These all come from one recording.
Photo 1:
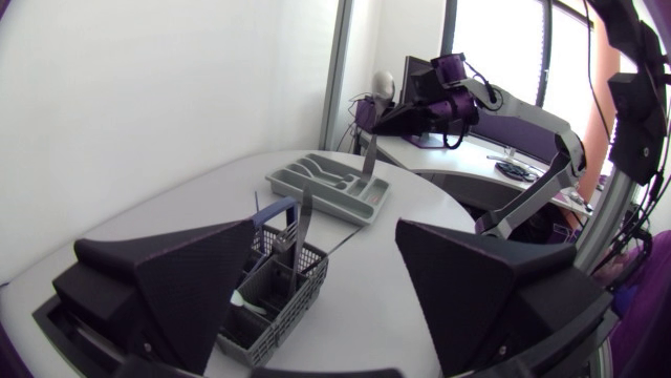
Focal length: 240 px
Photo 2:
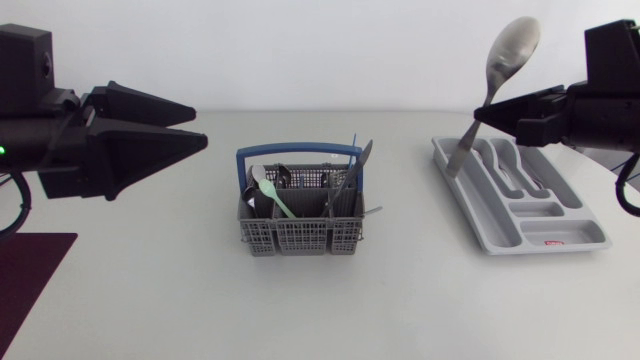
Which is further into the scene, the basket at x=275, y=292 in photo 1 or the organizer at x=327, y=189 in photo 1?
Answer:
organizer
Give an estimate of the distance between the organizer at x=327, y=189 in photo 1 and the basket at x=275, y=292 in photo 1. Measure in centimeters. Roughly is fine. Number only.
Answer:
41
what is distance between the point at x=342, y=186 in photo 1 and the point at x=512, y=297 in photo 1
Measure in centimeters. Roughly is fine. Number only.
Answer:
76
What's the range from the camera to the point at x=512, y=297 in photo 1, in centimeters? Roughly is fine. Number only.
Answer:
4
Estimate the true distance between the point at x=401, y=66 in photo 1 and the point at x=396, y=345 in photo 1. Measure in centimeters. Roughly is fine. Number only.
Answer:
237
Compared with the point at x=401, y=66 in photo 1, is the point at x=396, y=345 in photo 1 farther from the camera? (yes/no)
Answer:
no
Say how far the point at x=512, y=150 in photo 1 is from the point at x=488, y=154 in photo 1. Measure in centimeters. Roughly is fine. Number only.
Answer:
24
